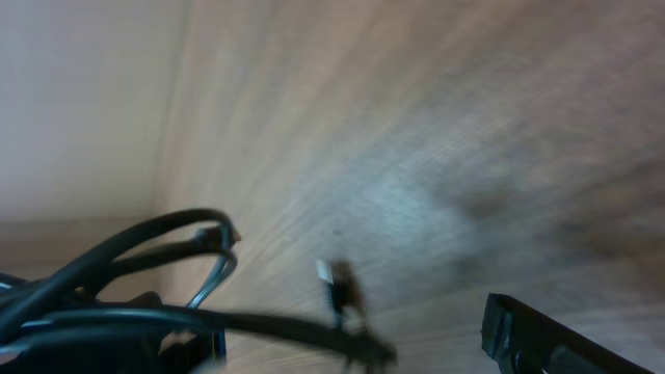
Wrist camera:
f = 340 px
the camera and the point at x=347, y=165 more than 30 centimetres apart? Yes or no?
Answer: no
